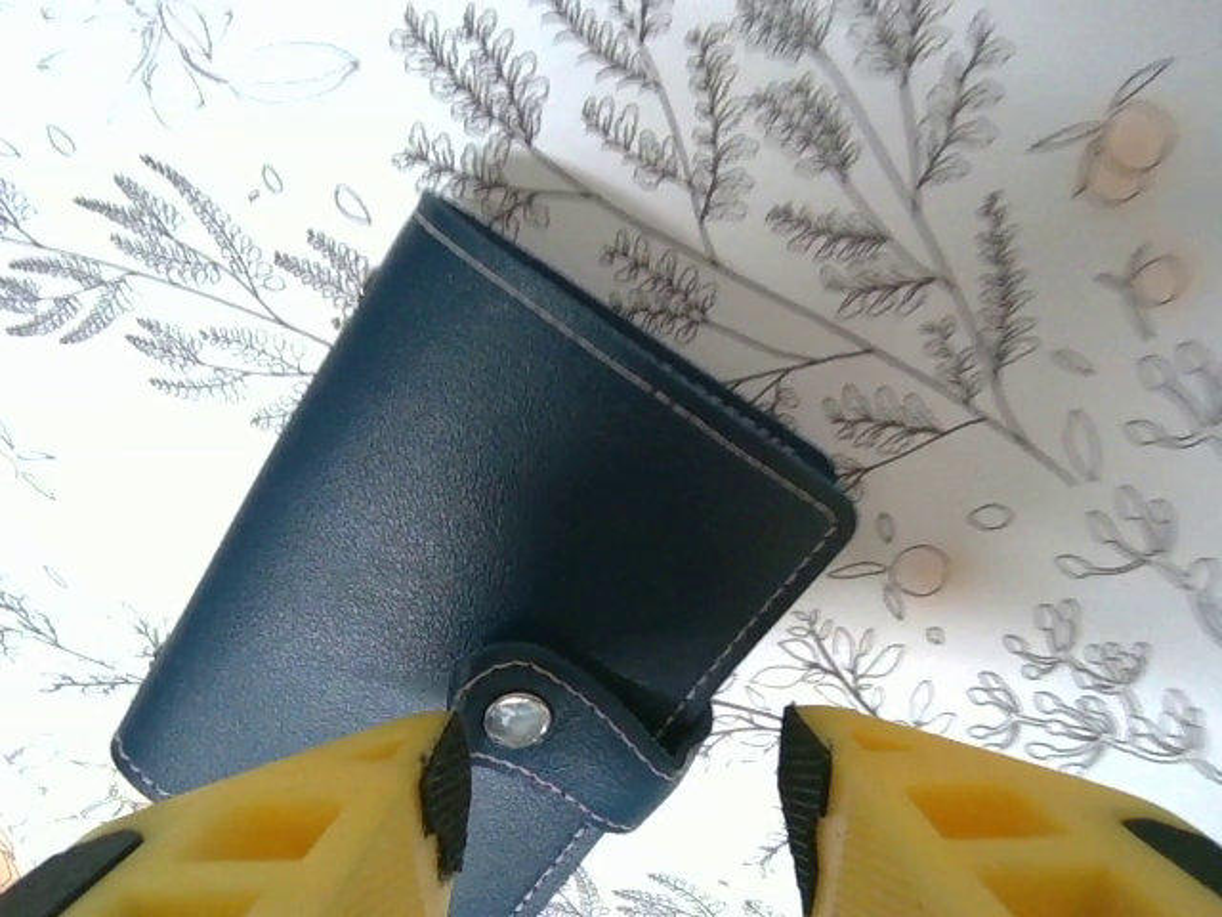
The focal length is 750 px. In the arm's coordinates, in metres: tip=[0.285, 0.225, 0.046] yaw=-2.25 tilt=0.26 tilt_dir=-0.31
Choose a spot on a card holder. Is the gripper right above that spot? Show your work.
Card holder: at (516, 520)
Where the gripper would land: (634, 683)
Error right in the image ≈ -0.016 m
Error up in the image ≈ 0.024 m
Image right, in the arm's axes = (cos(yaw), sin(yaw)) = (cos(-2.25), sin(-2.25)) = (-0.628, -0.778)
Image up, in the arm's axes = (-sin(yaw), cos(yaw)) = (0.778, -0.628)
Move = error right · image right + error up · image up = -0.016 · (-0.628, -0.778) + 0.024 · (0.778, -0.628) = (0.029, -0.003) m
New position = tip + move = (0.285, 0.225) + (0.029, -0.003) = (0.314, 0.222) m
Distance to move = √(0.029² + (-0.003)²) = 0.029 m
Lined up (within 0.02 m)? 0.029 ≥ 0.02, so no
